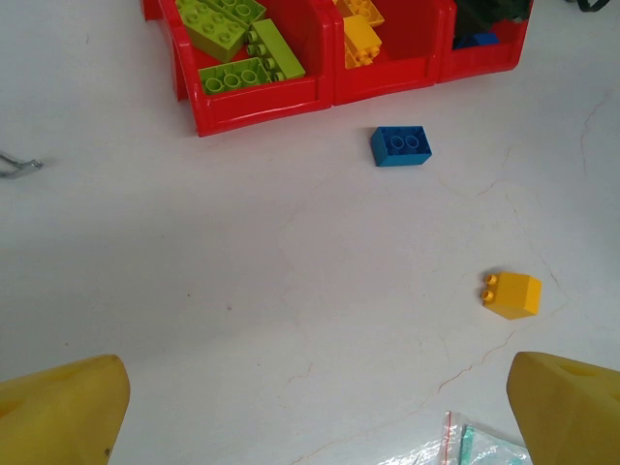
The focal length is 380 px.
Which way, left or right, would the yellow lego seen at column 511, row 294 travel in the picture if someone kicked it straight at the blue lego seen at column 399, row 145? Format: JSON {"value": "left"}
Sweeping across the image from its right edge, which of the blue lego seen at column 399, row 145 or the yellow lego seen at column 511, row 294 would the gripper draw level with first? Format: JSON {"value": "the yellow lego"}
